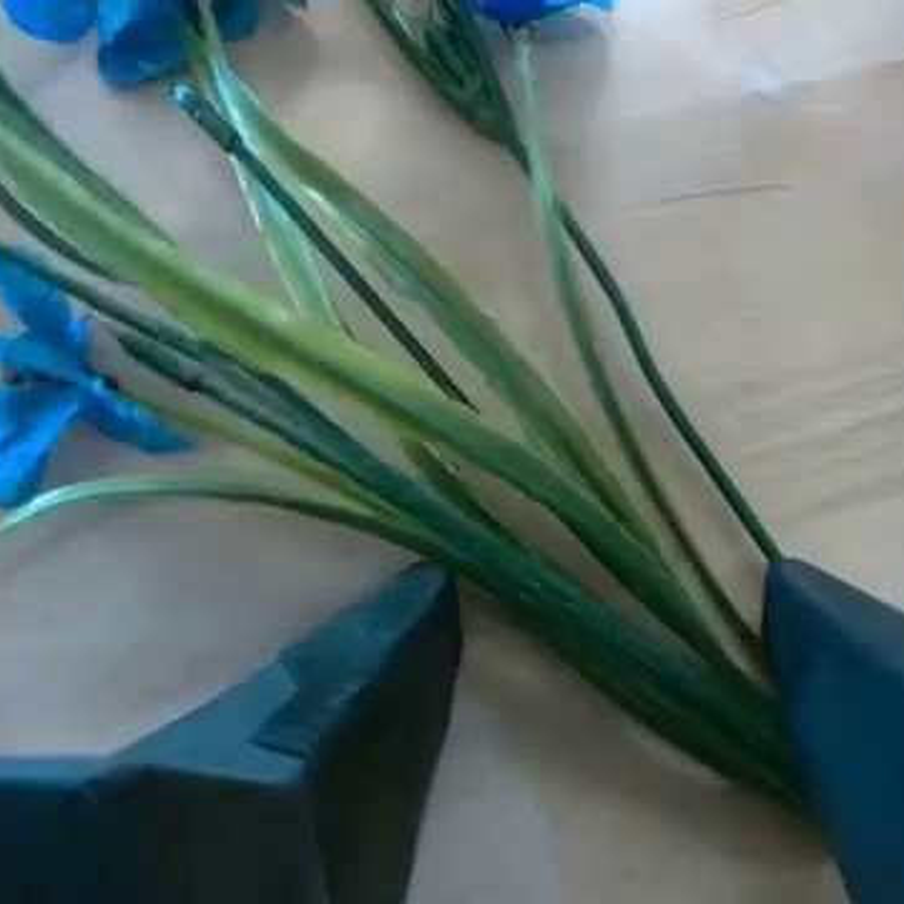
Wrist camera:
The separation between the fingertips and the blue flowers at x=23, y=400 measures 0.084m.
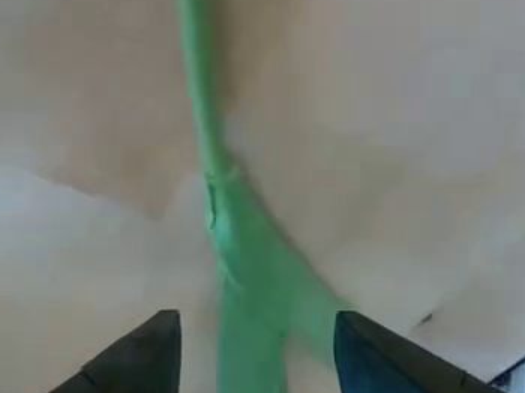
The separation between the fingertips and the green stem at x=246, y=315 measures 0.027m.
